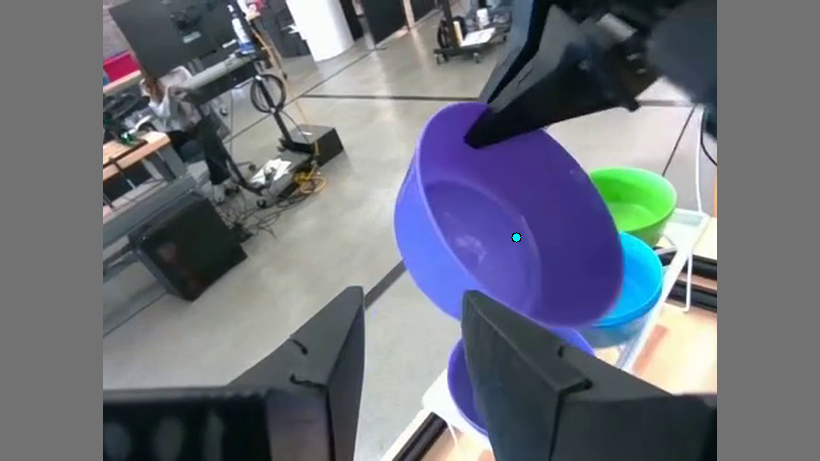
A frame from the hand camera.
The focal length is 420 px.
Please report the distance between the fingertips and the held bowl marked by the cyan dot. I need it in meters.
0.149 m.
